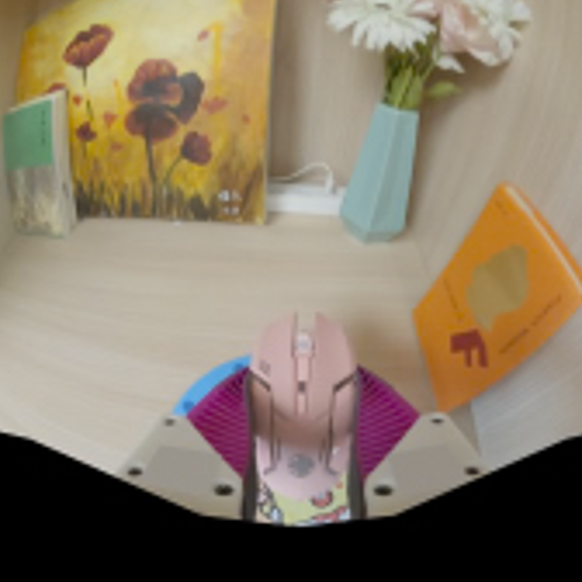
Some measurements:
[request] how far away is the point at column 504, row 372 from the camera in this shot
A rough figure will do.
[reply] 0.19m
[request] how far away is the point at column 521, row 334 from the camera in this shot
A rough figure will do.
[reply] 0.18m
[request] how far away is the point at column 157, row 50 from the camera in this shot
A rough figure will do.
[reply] 0.27m
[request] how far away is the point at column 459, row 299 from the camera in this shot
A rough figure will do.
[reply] 0.26m
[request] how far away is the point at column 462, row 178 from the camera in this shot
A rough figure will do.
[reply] 0.30m
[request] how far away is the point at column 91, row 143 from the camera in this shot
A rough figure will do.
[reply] 0.35m
